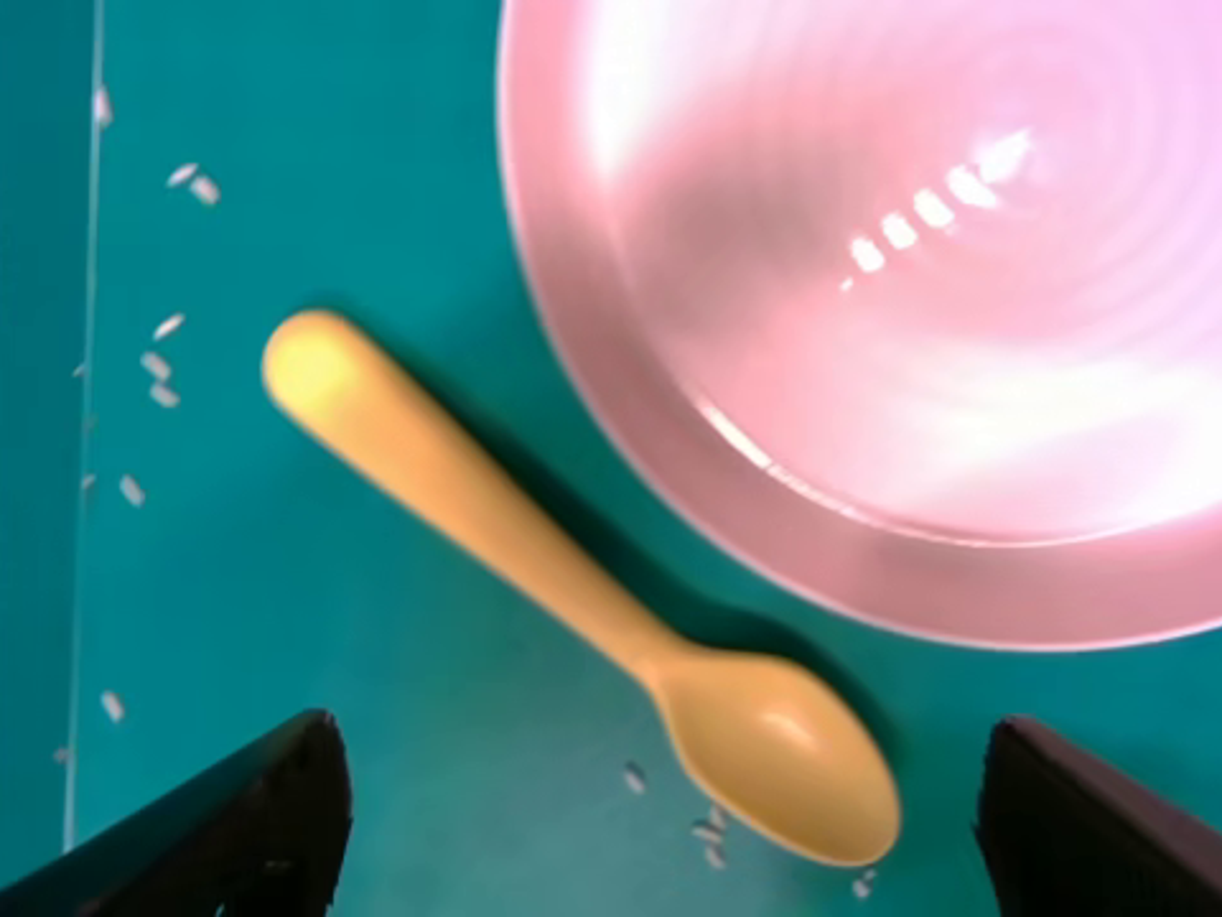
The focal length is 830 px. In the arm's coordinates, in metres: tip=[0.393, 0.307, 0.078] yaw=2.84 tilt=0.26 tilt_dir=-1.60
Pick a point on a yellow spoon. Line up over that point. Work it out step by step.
Yellow spoon: pixel (775, 742)
Going straight down, the gripper lands at: (690, 559)
Error right in the picture ≈ 0.017 m
Error up in the picture ≈ -0.035 m
Picture right, in the arm's axes = (cos(yaw), sin(yaw)) = (cos(2.84), sin(2.84)) = (-0.955, 0.297)
Picture up, in the arm's axes = (-sin(yaw), cos(yaw)) = (-0.297, -0.955)
Move = error right × picture right + error up × picture up = 0.017 × (-0.955, 0.297) + (-0.035) × (-0.297, -0.955) = (-0.006, 0.038) m
New position = tip + move = (0.393, 0.307) + (-0.006, 0.038) = (0.387, 0.345) m
Length of the move = √((-0.006)² + 0.038²) = 0.038 m
Lined up to begin with (within 0.02 m)? 0.038 ≥ 0.02, so no
